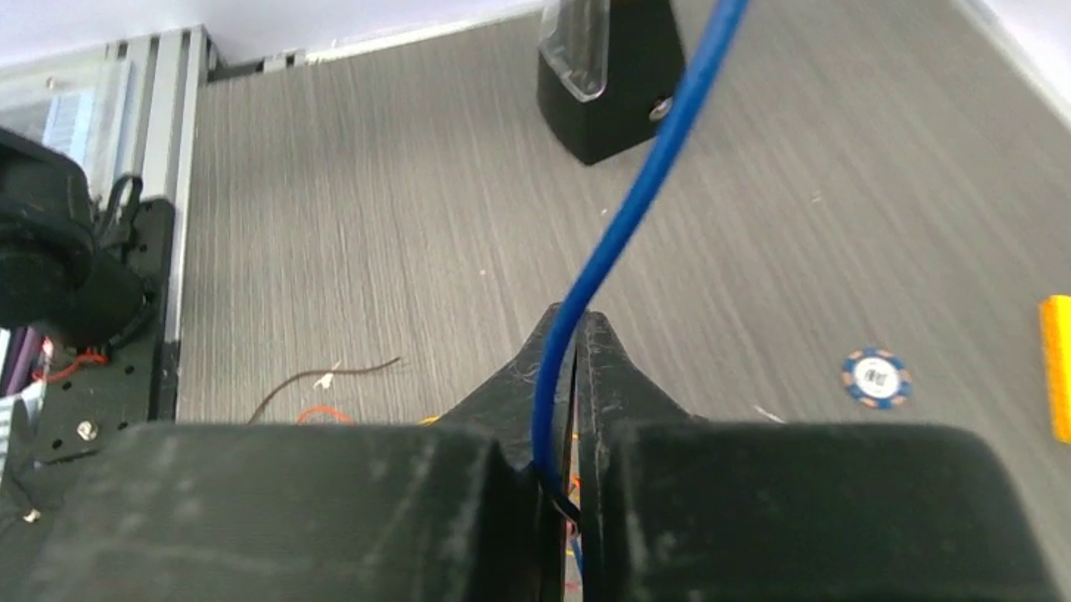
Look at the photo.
(1) What distance separates the poker chip at [877, 376] from the camera? Tell me briefly.
Solution: Depth: 409 millimetres.
(2) Is the breadth of the poker chip at [877, 376] smaller than 60 millimetres? (yes/no)
Solution: yes
